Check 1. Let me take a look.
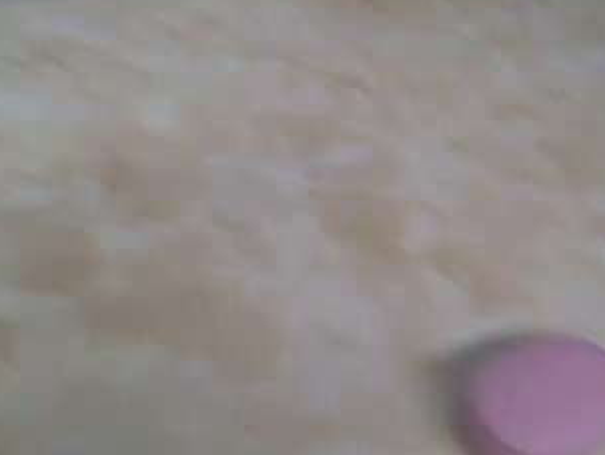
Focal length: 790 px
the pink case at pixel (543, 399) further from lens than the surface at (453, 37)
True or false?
false
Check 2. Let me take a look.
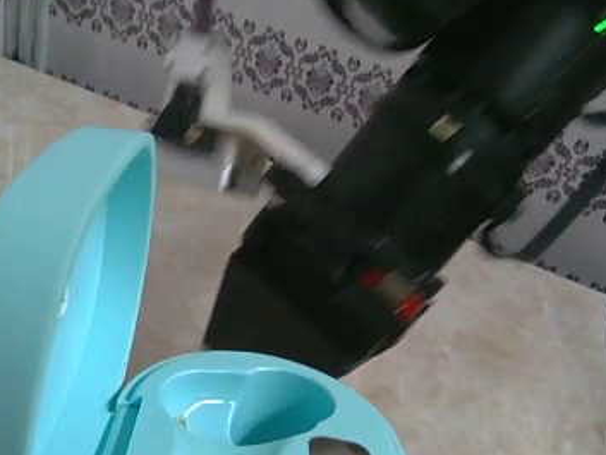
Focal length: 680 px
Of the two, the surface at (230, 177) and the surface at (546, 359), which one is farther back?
the surface at (546, 359)
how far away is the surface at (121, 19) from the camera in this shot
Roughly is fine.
approximately 78 centimeters
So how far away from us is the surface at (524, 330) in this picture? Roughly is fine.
approximately 57 centimeters
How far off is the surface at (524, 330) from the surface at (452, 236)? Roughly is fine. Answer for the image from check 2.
approximately 37 centimeters
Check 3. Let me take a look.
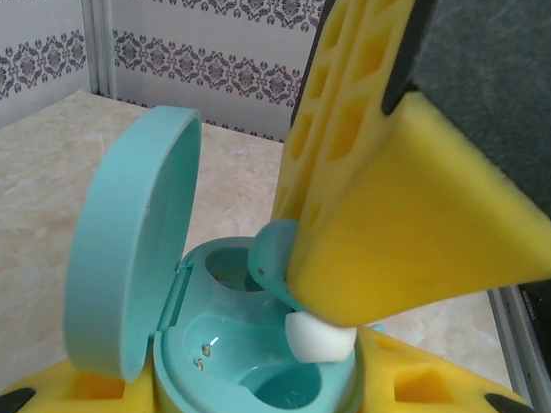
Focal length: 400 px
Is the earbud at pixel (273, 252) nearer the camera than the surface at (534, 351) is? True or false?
true
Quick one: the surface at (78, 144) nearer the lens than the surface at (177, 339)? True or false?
false
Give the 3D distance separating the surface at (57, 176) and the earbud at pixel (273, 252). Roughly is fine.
approximately 52 centimeters
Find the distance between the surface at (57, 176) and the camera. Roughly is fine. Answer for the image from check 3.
approximately 50 centimeters
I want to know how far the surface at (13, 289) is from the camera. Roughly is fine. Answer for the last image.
approximately 35 centimeters
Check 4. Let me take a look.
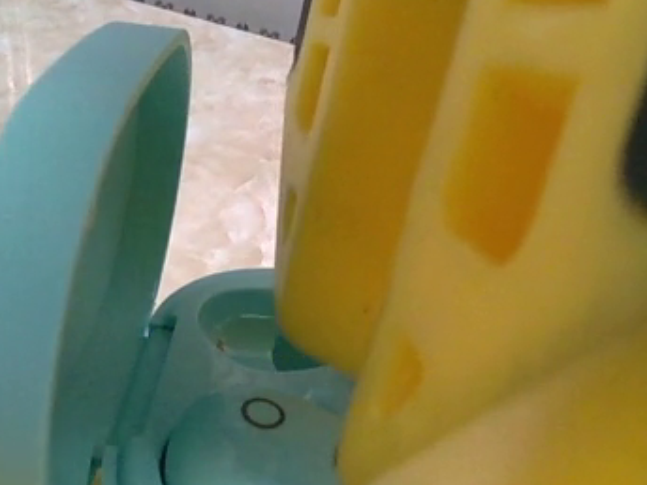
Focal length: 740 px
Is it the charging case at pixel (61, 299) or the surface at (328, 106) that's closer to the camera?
the charging case at pixel (61, 299)
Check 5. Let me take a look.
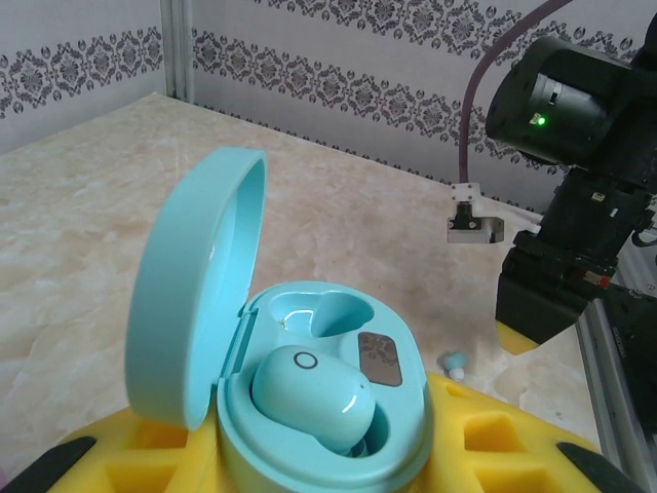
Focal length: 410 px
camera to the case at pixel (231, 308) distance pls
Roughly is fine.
approximately 9 centimeters
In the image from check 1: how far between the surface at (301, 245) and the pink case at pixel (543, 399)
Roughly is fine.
approximately 12 centimeters
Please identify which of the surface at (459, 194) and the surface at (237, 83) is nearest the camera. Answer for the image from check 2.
the surface at (459, 194)
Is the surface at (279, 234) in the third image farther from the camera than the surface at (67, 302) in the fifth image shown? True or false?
false
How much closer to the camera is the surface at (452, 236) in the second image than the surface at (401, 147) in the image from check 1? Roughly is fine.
15 centimeters
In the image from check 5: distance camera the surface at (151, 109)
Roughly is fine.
approximately 67 centimeters
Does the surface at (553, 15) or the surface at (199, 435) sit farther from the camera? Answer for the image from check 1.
the surface at (553, 15)
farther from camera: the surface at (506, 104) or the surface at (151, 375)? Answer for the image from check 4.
the surface at (151, 375)
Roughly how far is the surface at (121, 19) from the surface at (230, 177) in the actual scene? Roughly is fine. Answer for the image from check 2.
approximately 59 centimeters
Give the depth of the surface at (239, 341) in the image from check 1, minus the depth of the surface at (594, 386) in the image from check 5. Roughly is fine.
-7 centimeters
